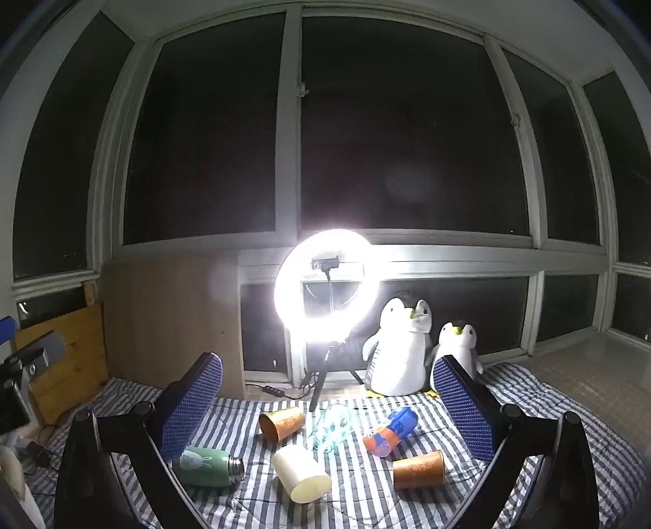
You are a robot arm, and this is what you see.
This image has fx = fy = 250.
Where along the depth axis is the surface at (415,361), counting from the camera in meters?

0.636 m from the camera.

Tell me the distance between the camera and the surface at (252,218). Use meters.

It's roughly 0.684 m from the lens.

Distance of the surface at (221,219) from the lens in meters?

0.683 m.

Tell me the distance between the camera and the surface at (221,333). Use meters.

Around 0.634 m.

Tell me the distance between the camera and the surface at (322,409). Use meters.

0.594 m, roughly.

Determine whether the surface at (433,195) is located at a distance greater than 0.3 m from the camera. (Y/N)

Y.

Now find how far the surface at (433,195) is from the surface at (145,224). Use meters.

Roughly 0.958 m in a straight line.

Depth to the surface at (145,224), please. Use meters.

Somewhere near 0.678 m.

